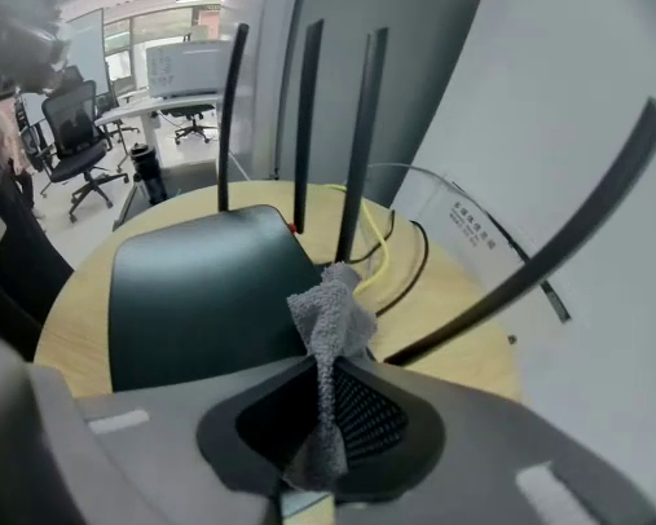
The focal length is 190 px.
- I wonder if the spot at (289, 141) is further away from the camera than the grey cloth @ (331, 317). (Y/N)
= Y
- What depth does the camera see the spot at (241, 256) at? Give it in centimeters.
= 16
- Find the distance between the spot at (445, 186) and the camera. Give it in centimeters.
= 32
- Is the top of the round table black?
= No, the top of the round table is a light wood colour.
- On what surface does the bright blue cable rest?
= The brightly coloured cable is yellow rather than blue, and it rests on the round table.
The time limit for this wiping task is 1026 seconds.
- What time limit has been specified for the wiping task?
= 1026 seconds
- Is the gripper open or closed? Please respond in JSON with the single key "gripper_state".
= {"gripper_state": "closed"}
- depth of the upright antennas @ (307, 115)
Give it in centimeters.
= 14
